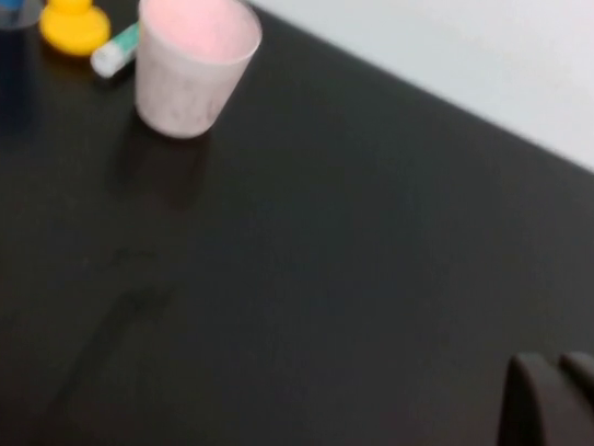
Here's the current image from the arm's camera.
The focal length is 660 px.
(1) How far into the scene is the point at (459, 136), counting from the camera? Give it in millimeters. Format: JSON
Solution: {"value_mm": 619}
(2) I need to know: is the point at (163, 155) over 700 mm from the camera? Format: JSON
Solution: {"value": false}
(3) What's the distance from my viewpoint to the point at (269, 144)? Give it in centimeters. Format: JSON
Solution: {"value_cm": 51.8}
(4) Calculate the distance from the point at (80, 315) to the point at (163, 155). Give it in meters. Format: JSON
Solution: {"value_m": 0.140}
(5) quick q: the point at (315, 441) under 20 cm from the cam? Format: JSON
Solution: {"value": false}
